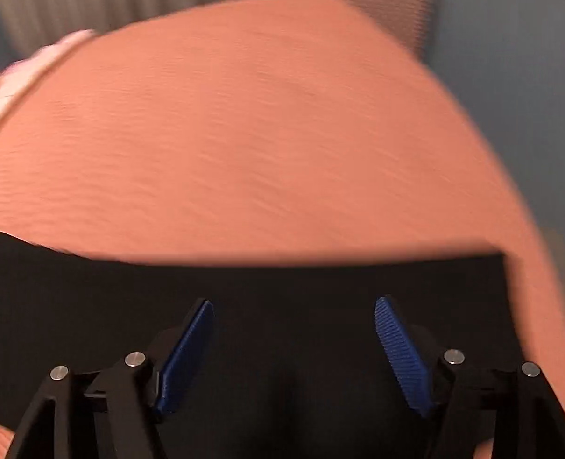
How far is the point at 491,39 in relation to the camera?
0.59 meters

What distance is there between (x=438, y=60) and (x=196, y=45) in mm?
1033

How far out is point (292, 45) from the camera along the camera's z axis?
434 millimetres

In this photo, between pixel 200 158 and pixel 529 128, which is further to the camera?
pixel 529 128

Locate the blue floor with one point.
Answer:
(551, 131)

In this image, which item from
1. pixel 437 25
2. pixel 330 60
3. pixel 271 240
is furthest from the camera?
pixel 437 25

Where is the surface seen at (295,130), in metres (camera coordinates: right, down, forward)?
(0.014, -0.109, 0.305)

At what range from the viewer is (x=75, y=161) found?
0.32m

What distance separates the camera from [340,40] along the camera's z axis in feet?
1.45

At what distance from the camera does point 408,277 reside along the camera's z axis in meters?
0.21

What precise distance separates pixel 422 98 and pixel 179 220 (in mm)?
347

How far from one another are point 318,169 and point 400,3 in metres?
1.22

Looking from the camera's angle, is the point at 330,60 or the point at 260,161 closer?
the point at 260,161

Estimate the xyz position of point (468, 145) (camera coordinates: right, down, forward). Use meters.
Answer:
(0.225, -0.101, 0.287)

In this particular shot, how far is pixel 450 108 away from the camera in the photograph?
12.89 inches

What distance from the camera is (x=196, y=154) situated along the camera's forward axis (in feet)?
0.98

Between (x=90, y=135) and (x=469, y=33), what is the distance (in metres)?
1.17

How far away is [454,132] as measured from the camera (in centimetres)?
29.9
